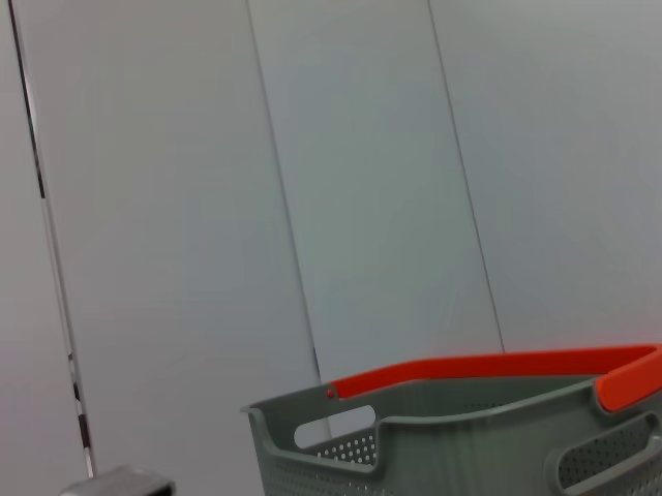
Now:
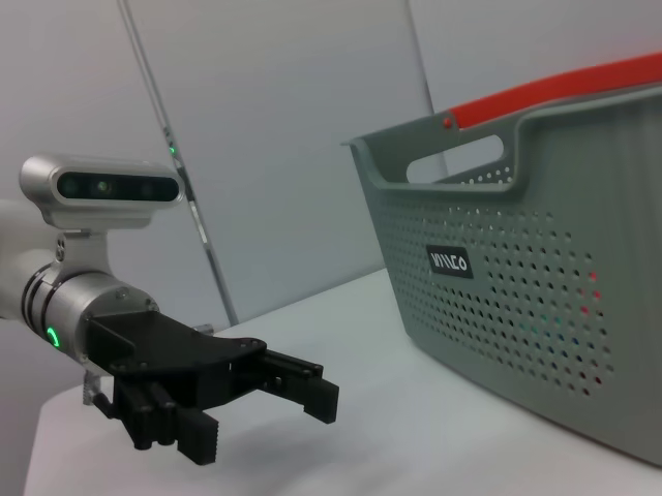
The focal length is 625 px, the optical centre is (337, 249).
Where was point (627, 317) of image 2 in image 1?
out of view
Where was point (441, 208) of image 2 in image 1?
[322, 478]
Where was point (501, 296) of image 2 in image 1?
out of view
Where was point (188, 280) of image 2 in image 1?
out of view
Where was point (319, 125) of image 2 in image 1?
[217, 379]
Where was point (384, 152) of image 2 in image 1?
[276, 416]
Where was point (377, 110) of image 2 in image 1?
[270, 368]
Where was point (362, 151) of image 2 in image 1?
[258, 419]
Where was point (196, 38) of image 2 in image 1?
[118, 299]
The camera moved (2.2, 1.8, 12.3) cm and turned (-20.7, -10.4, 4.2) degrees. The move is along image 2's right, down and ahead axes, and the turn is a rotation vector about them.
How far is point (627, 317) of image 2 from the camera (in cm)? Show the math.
Match in image 1: out of view, so can't triangulate
Depth ≈ 29.6 cm
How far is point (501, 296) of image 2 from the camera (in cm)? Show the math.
Match in image 1: out of view, so can't triangulate
Depth ≈ 38.2 cm
